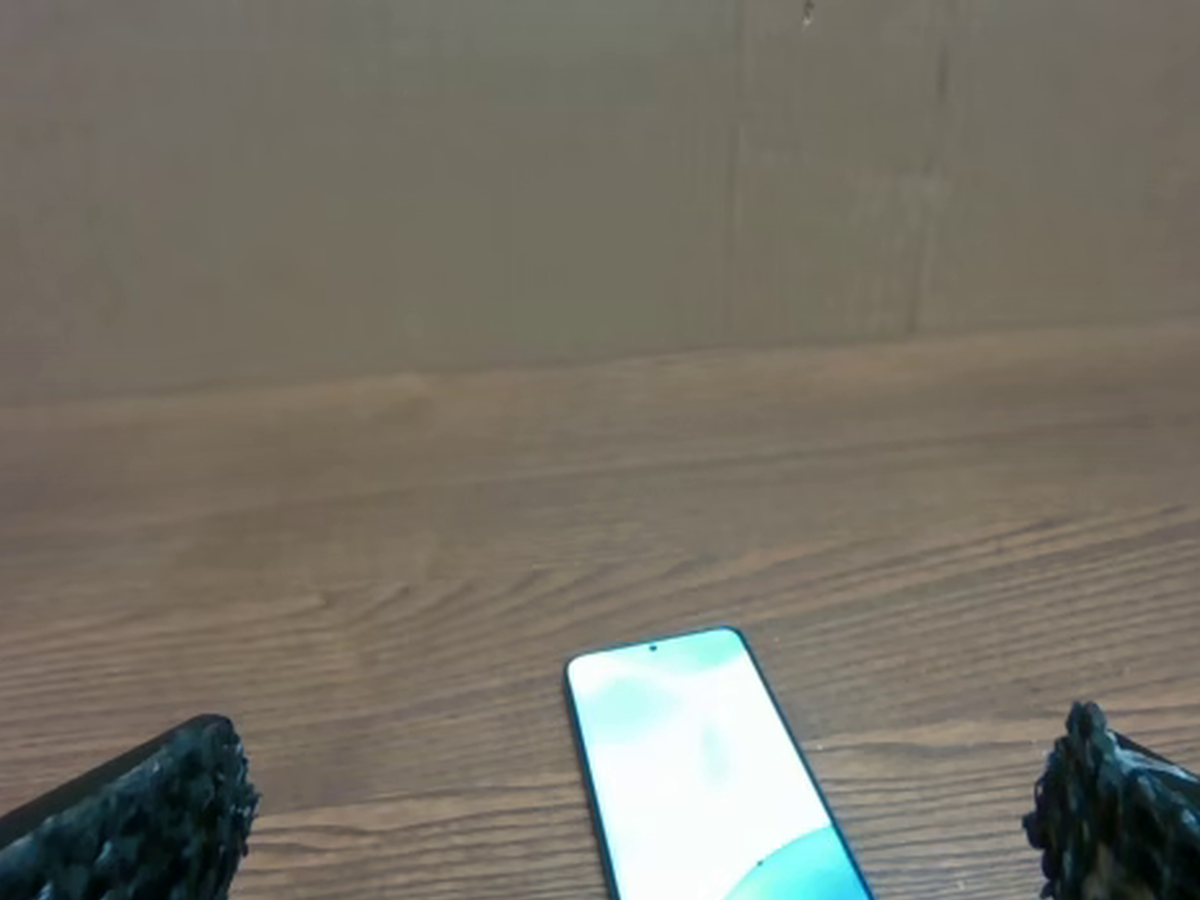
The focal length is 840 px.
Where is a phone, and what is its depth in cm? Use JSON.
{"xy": [722, 849], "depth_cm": 26.7}
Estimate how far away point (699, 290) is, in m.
0.623
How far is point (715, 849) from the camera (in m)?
0.267
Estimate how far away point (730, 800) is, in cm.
28.2
